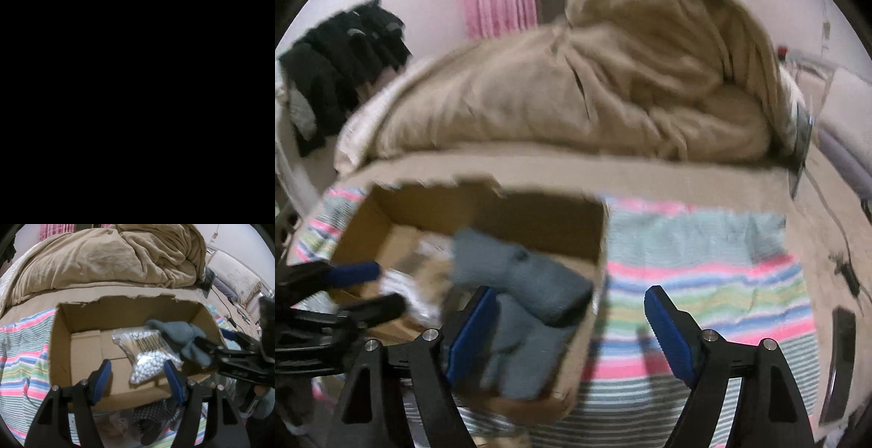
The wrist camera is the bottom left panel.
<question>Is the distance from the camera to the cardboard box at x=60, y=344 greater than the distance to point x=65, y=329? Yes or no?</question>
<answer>No</answer>
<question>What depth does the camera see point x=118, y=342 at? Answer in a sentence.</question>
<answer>Point x=118, y=342 appears at a camera distance of 158mm.</answer>
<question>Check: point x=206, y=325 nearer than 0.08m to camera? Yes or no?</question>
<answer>No</answer>
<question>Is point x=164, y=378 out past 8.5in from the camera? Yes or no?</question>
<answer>No</answer>
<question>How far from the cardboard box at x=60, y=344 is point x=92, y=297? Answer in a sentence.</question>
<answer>Measured in 3D, the distance from point x=92, y=297 to the cardboard box at x=60, y=344 is 215mm.</answer>
